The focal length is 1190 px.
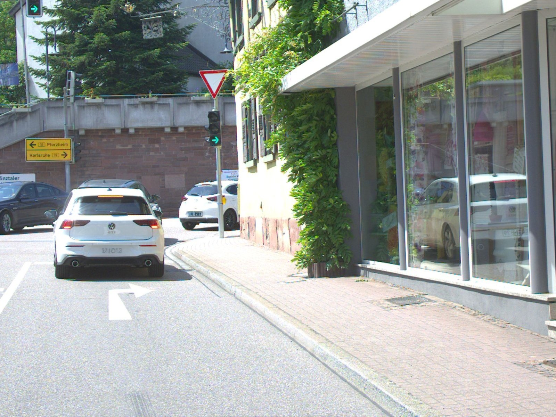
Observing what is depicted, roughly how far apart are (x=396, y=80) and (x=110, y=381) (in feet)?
22.6

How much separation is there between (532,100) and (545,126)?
158cm

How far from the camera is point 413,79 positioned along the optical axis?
1410 cm

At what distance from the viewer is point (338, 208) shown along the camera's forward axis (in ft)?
53.5

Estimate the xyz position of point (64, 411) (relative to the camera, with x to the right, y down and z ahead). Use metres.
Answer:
(-1.45, 1.37, 8.09)

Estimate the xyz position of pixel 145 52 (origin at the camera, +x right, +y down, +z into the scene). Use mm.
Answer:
(-6573, -7637, 58765)

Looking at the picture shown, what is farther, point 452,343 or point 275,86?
point 275,86

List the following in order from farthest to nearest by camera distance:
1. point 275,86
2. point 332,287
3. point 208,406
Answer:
point 275,86 > point 332,287 > point 208,406

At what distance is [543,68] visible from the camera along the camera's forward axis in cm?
1015

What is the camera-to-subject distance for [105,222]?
18.4 meters

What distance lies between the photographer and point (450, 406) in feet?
24.8

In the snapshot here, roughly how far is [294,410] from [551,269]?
319 centimetres

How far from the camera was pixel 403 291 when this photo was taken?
1374 centimetres

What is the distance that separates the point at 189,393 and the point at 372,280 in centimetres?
699

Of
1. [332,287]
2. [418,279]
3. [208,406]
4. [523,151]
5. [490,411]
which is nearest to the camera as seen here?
[490,411]

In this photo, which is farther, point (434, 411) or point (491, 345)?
point (491, 345)

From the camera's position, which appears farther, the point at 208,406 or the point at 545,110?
the point at 545,110

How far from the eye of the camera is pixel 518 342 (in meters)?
9.90

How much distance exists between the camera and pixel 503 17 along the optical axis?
33.3 ft

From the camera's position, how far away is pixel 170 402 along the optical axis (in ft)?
27.3

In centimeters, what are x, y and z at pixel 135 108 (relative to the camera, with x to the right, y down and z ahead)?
(-637, -445, 5306)

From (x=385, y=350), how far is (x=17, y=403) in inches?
123

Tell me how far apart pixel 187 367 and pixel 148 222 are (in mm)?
8753
